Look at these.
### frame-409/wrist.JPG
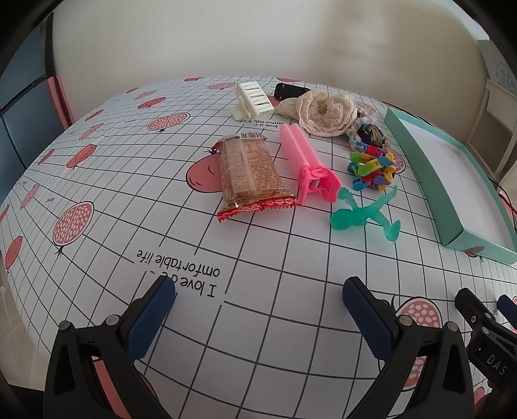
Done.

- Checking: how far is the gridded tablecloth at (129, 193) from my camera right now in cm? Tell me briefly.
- Maybe 15.8 cm.
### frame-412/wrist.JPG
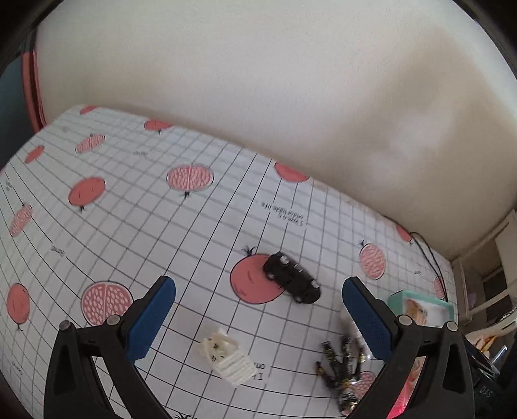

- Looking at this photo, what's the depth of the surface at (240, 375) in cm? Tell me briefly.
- I'd estimate 13.1 cm.
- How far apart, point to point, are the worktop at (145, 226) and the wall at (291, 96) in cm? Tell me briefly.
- Just about 32.7 cm.
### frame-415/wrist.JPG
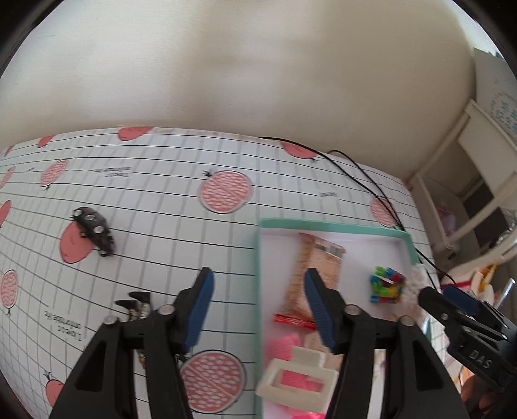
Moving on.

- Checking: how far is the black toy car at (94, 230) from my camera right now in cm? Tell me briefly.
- Around 14.2 cm.
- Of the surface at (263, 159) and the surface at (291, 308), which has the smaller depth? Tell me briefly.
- The surface at (291, 308) is the nearer one.
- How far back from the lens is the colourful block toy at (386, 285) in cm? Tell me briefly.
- Looks like 18.6 cm.
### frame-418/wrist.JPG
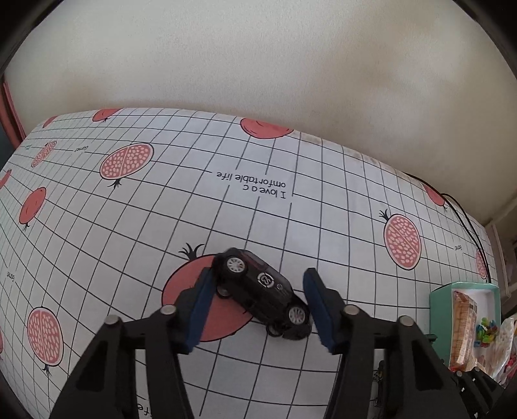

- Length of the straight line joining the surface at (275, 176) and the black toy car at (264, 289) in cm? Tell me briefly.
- approx 11.9 cm
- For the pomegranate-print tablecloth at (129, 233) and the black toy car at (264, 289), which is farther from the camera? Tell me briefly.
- That's the pomegranate-print tablecloth.
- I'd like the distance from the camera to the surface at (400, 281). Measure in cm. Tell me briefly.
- Its depth is about 14.6 cm.
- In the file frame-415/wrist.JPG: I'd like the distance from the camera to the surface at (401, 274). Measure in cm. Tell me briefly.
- Estimated at 18.0 cm.
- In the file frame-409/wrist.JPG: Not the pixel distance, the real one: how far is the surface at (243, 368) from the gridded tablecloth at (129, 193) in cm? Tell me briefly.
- approx 17.2 cm
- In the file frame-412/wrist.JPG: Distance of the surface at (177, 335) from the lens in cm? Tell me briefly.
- Roughly 16.1 cm from the viewpoint.
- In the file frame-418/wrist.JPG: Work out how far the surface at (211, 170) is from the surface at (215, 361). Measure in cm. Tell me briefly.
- About 16.1 cm.
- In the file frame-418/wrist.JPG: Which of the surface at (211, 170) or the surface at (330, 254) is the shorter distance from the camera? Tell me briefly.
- The surface at (330, 254) is nearer.
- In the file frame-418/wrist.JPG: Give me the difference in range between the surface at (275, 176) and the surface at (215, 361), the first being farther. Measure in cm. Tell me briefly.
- The gap is 8.6 cm.
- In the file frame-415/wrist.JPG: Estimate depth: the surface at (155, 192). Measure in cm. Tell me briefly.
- 21.6 cm.
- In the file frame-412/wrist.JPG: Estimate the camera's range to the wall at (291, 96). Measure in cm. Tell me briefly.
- It's 31.6 cm away.
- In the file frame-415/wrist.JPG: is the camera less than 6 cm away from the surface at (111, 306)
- nope
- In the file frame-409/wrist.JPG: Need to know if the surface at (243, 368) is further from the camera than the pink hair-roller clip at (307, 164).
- nope
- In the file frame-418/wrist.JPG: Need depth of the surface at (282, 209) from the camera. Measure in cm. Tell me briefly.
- About 17.0 cm from the camera.
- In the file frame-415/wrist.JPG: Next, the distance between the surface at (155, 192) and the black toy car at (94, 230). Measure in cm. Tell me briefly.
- 9.2 cm or so.
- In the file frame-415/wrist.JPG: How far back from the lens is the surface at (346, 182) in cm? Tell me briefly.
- Estimated at 29.7 cm.
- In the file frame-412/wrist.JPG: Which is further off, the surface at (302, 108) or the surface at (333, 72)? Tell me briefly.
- It's the surface at (302, 108).
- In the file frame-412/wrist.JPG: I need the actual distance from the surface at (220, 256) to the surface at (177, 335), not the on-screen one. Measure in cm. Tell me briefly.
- About 10.4 cm apart.
